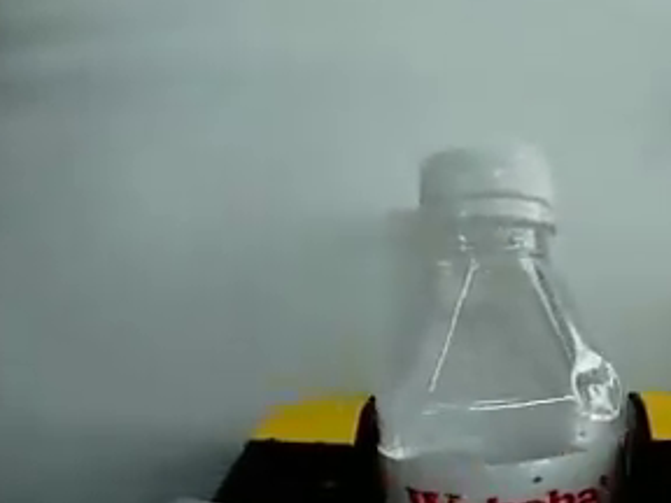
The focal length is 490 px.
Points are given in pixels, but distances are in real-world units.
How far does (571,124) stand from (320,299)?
0.099m

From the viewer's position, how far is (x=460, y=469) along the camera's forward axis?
8.1 centimetres

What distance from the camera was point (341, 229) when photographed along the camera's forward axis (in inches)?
5.79

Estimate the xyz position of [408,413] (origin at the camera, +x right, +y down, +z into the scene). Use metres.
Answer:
(0.012, 0.031, 0.089)

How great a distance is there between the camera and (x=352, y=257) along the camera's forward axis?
0.477 feet

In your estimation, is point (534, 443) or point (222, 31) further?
point (222, 31)

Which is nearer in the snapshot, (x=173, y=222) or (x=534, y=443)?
(x=534, y=443)

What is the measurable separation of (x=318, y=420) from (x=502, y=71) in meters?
0.123

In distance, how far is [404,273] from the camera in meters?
0.143

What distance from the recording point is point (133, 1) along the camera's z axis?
16.9cm

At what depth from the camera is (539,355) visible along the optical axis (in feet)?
0.270

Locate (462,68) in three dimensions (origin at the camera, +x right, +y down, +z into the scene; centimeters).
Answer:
(4.0, -6.1, 15.1)

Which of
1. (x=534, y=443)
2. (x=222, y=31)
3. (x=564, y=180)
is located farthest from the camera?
(x=222, y=31)

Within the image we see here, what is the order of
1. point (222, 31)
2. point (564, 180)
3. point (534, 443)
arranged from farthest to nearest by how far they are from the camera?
1. point (222, 31)
2. point (564, 180)
3. point (534, 443)

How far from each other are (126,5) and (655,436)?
218mm

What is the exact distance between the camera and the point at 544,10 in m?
0.152

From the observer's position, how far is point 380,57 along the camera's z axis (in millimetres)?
154

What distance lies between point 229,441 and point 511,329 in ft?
0.320

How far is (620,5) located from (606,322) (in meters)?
0.124

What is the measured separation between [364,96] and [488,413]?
0.352 ft

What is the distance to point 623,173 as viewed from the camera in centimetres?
14.0

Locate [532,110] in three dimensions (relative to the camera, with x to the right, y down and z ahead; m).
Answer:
(0.063, -0.046, 0.147)

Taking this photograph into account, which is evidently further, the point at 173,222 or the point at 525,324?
the point at 173,222
